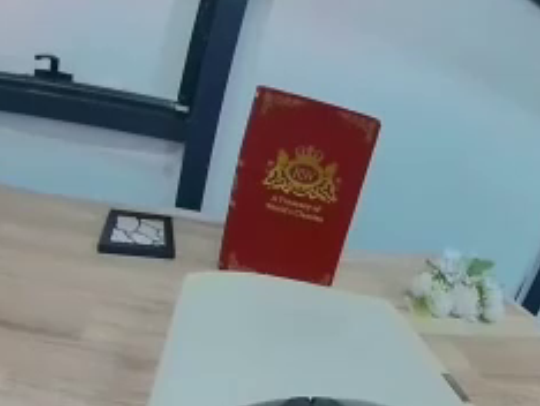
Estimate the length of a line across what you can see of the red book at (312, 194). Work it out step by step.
True size ≈ 17.3 cm
Edge pixels: (236, 175), (357, 206)
Size in pixels = √((357 − 236)² + (206 − 175)²) = 125 px
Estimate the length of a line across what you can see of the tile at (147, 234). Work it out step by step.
True size ≈ 11.4 cm
Edge pixels: (103, 231), (175, 237)
Size in pixels = √((175 − 103)² + (237 − 231)²) = 72 px
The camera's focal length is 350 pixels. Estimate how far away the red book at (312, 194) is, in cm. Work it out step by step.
Depth = focal length × true size / size in pixels = 350 × 17.3 / 125 = 48.4 cm
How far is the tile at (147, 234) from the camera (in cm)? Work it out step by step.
Depth = focal length × true size / size in pixels = 350 × 11.4 / 72 = 55.4 cm
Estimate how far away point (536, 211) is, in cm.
144.3
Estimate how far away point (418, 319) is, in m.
0.532
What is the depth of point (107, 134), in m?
0.886
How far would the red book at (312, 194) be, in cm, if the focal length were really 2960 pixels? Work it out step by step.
Depth = focal length × true size / size in pixels = 2960 × 17.3 / 125 = 409.7 cm
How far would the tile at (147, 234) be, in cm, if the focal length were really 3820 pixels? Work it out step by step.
Depth = focal length × true size / size in pixels = 3820 × 11.4 / 72 = 604.8 cm
